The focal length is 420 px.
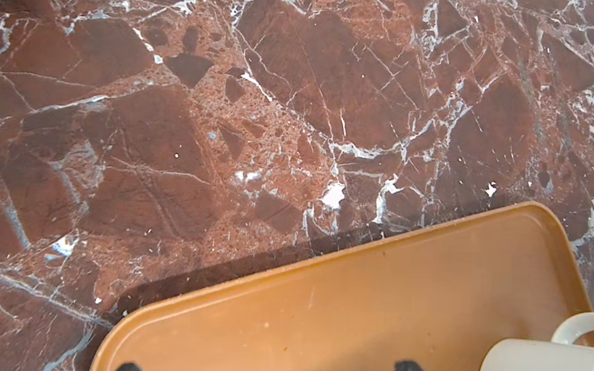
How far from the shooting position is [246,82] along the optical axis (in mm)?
292

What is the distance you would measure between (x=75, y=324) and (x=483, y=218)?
0.30m

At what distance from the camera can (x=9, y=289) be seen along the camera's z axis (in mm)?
208

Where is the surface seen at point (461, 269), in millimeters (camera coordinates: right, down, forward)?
(124, 58, 339)

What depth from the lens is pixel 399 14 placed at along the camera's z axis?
37.5 centimetres

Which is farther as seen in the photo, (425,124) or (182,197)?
(425,124)

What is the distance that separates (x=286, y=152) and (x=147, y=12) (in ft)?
0.42

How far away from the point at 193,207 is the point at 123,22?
0.398 ft

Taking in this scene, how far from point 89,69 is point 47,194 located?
0.07 metres

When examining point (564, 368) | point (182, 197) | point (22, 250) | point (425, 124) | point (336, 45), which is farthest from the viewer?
point (425, 124)

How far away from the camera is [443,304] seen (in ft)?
1.06

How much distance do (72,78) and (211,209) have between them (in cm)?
11.2

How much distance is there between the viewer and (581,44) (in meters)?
0.50

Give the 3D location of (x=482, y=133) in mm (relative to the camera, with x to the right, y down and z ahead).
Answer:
(164, -45, 388)

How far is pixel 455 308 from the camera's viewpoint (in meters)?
0.33

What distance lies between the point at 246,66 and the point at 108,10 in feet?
0.32

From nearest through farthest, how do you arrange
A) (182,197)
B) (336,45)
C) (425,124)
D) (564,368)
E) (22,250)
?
(22,250), (182,197), (564,368), (336,45), (425,124)

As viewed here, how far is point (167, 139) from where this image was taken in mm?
259

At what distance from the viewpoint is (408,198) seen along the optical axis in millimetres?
335

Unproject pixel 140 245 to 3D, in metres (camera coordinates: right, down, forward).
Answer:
(-0.090, 0.032, 0.240)

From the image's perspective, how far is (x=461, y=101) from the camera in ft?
1.26

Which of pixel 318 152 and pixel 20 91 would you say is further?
pixel 318 152
